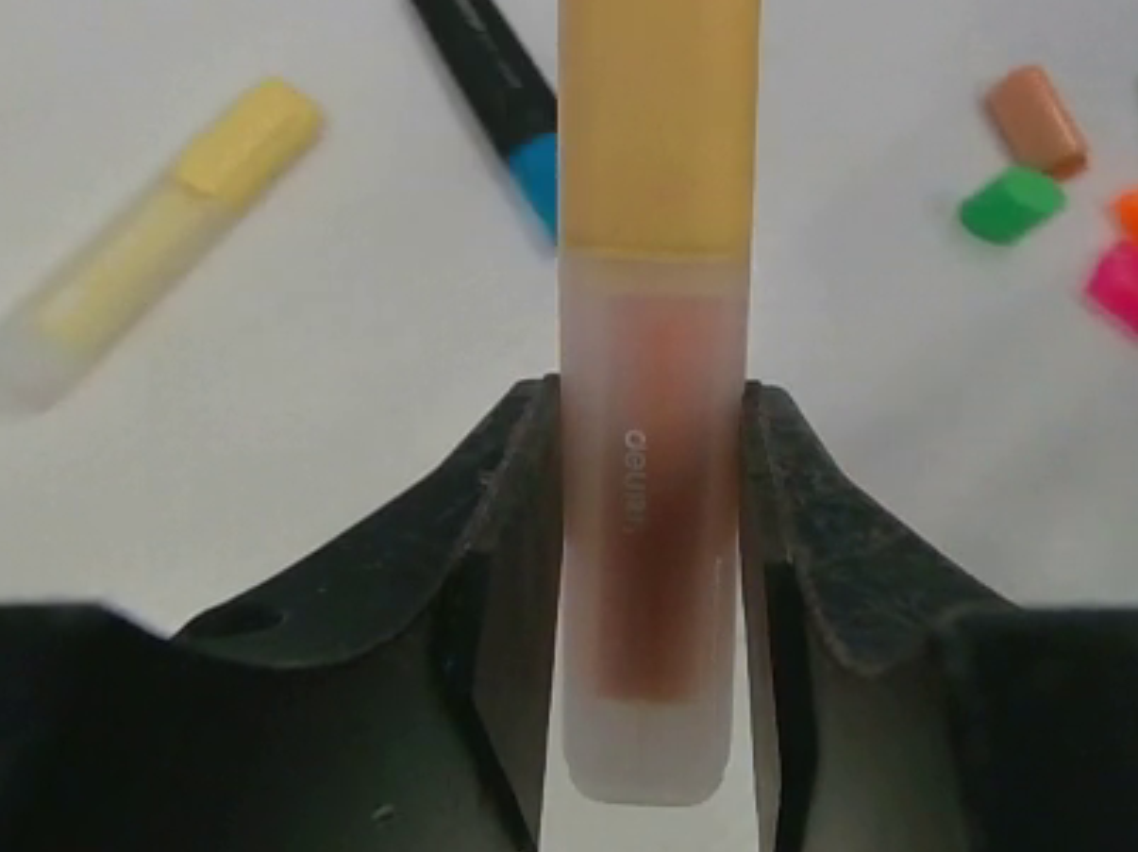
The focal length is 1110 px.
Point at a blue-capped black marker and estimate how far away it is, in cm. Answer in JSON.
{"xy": [485, 58], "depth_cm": 35.6}
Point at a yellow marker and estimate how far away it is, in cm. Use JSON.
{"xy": [46, 346], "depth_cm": 30.3}
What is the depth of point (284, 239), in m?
0.332
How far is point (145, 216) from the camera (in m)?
0.310
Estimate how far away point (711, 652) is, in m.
0.142
